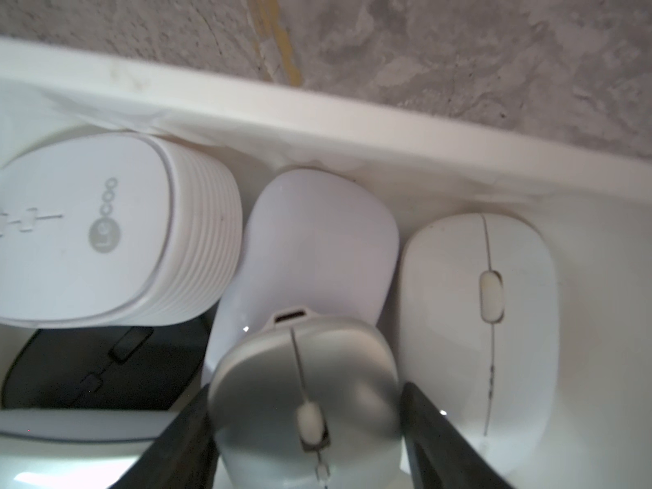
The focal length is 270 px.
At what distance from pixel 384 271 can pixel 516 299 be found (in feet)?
0.142

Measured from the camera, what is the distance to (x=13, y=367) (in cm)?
9.6

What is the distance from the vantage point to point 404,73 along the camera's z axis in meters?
0.103

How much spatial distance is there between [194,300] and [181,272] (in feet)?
0.039

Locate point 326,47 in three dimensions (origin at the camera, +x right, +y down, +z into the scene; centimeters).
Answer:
(0.0, -6.8, 10.0)

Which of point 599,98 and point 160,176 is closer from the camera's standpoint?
point 160,176

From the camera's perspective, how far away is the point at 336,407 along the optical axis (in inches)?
2.88

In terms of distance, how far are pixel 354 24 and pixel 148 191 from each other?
0.089 m

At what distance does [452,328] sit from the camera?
95 mm

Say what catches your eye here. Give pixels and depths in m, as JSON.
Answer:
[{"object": "white ribbed mouse", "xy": [77, 236], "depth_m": 0.073}, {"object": "silver mouse", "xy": [258, 373], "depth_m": 0.070}, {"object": "flat white mouse", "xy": [479, 296], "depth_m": 0.094}, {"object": "black mouse", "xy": [105, 364], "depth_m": 0.096}, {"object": "glossy white mouse", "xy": [317, 236], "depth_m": 0.091}]

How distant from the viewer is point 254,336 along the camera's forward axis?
0.072m

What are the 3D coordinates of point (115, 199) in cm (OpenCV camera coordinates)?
(-5.8, -1.2, 7.2)

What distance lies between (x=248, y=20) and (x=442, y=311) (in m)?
0.119

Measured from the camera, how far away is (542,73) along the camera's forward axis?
103 mm

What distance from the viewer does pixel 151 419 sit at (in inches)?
3.55

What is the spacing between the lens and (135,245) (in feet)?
0.230

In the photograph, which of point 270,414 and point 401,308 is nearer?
point 270,414
